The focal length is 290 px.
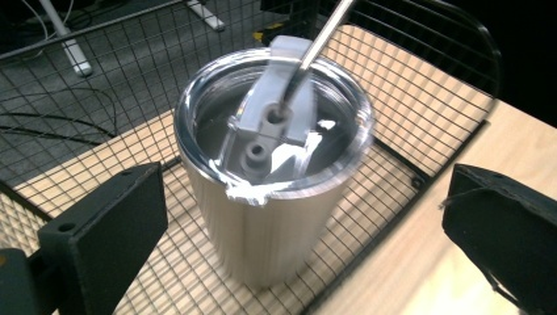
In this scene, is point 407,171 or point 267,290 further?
point 407,171

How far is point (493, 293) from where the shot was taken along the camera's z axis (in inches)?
9.73

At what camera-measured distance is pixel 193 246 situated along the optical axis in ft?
0.864

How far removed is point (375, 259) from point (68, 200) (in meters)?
0.309

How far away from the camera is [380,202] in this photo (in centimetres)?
29.9

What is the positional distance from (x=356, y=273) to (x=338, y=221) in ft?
0.169

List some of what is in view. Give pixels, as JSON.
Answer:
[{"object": "steel tumbler", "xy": [276, 217]}]

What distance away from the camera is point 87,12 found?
5.590ft

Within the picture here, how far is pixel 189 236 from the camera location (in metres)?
0.268

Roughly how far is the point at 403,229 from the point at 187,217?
0.215m

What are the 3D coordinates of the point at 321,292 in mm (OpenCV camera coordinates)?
(36, 113, 240)

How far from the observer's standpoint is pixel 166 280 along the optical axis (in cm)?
24.4

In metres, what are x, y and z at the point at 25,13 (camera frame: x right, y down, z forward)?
(-1.370, -0.781, 1.538)

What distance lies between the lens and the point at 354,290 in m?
0.245

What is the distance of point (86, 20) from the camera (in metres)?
1.701

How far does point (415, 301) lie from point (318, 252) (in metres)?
0.090

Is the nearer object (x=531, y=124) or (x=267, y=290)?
(x=267, y=290)
